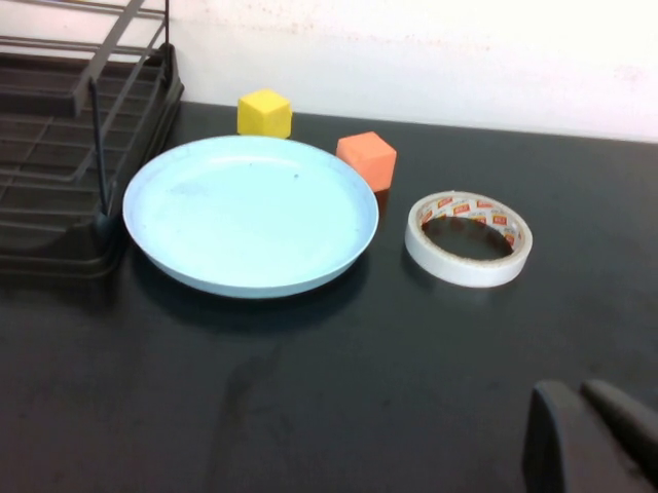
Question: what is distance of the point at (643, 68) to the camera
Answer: 664mm.

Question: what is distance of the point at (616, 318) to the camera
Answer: 473mm.

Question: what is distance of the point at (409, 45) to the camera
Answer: 643mm.

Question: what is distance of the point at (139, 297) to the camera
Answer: 425mm.

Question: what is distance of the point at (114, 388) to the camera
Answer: 367mm.

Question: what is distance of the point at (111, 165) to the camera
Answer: 515mm.

